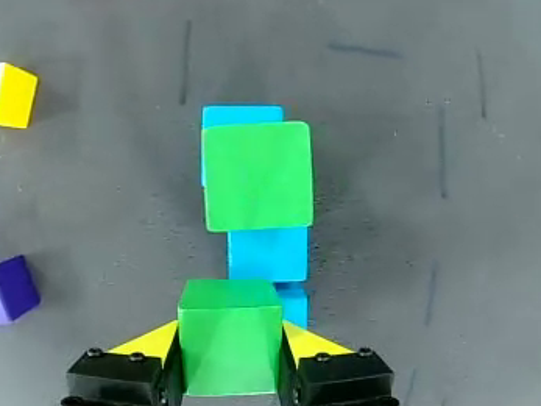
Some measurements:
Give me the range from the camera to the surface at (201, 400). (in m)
approximately 0.155 metres

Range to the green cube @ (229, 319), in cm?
approximately 8.5 centimetres

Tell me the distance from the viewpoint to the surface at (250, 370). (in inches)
approximately 3.4 inches

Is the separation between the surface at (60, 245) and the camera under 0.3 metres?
yes

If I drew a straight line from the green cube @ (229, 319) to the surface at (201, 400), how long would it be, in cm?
approximately 10.7 centimetres

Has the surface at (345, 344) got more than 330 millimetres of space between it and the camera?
no

